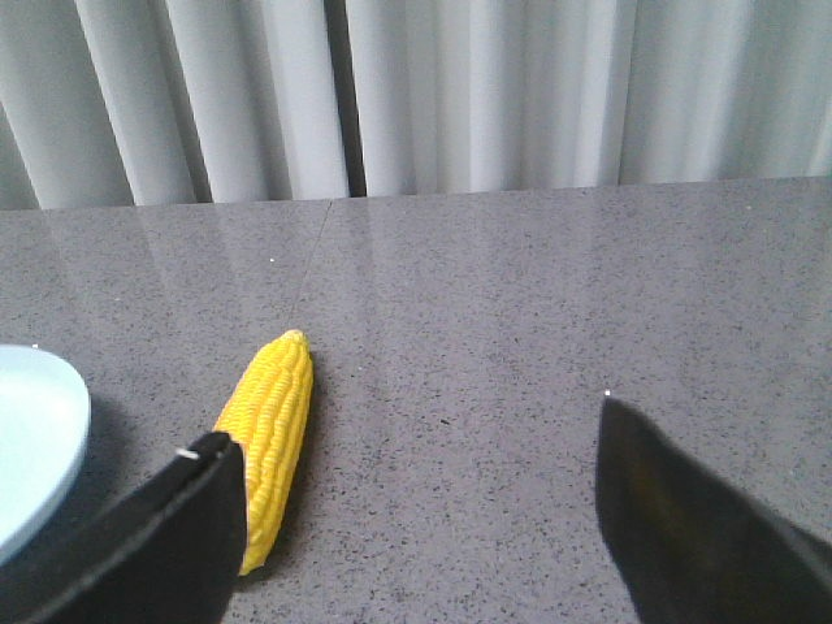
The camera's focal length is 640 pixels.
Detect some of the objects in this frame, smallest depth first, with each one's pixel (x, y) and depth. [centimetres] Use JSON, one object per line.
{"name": "yellow corn cob", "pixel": [267, 412], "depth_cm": 34.7}
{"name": "white plate", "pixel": [44, 403], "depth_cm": 41.8}
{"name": "white curtain", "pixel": [103, 102], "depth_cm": 69.0}

